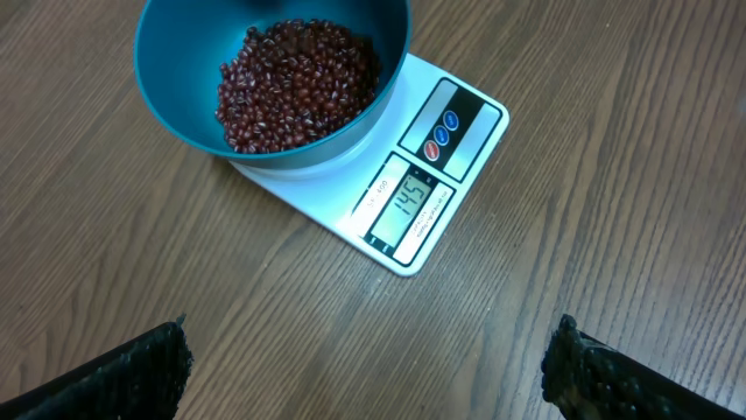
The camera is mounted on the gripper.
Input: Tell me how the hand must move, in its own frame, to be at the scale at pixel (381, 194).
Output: Right by 0.6 centimetres, down by 3.8 centimetres and forward by 18.3 centimetres
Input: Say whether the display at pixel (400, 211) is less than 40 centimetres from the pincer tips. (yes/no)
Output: Yes
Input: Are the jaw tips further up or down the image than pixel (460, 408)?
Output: Up
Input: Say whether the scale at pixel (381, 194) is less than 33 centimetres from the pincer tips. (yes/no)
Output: Yes
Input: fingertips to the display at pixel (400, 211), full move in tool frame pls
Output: Right by 1.9 centimetres, down by 4.8 centimetres and forward by 17.5 centimetres
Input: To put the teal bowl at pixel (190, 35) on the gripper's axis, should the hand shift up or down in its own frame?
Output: Up
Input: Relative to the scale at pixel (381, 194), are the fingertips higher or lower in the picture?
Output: Lower
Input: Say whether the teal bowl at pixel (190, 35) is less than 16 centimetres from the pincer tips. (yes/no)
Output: No
